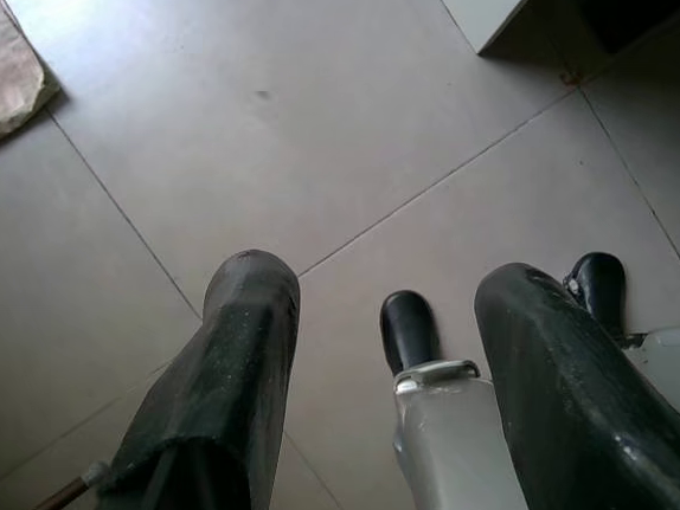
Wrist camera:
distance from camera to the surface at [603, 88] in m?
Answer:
around 0.61 meters
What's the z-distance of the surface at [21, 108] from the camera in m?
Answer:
around 0.63 meters
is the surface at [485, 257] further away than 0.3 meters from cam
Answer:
yes
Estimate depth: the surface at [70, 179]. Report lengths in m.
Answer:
around 0.65 meters
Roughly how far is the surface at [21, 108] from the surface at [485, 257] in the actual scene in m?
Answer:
around 0.64 meters
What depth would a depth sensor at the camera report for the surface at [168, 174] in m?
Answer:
around 0.65 meters
